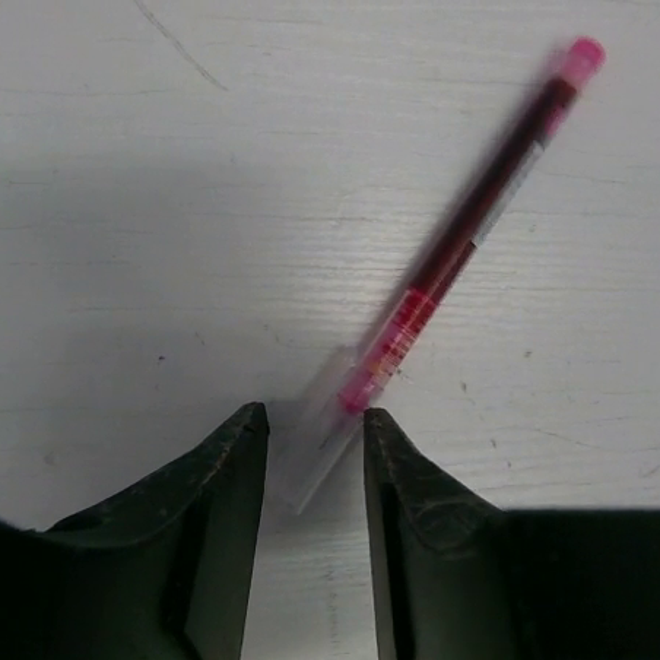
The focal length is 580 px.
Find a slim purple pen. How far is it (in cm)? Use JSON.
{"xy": [327, 427], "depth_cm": 15.4}
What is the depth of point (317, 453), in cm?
15.5
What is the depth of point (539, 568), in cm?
3.7
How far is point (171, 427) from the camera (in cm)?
14.8
